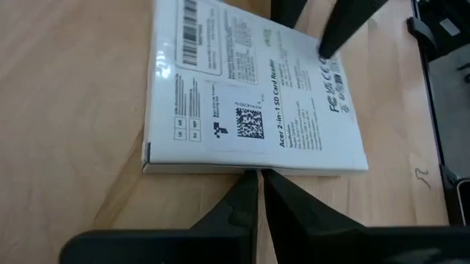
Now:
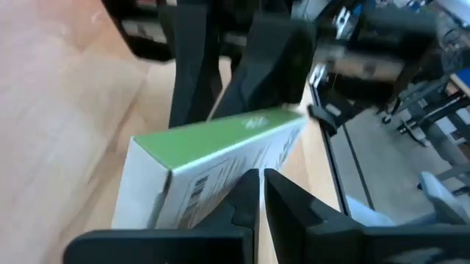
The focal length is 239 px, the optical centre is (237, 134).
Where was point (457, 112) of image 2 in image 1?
out of view
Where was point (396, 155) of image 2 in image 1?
out of view
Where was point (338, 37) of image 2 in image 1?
out of view
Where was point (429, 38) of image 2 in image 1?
moved
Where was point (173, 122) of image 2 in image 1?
moved
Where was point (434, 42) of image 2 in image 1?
moved
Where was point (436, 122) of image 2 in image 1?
out of view
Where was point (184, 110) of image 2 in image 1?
moved
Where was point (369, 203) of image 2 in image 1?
hidden
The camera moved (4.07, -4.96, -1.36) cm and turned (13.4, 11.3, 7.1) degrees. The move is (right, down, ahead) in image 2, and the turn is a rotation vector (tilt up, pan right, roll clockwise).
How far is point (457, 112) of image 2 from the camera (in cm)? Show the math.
Match in image 1: out of view, so can't triangulate
Depth ≈ 333.2 cm
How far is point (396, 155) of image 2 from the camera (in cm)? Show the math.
Match in image 1: out of view, so can't triangulate
Depth ≈ 317.4 cm
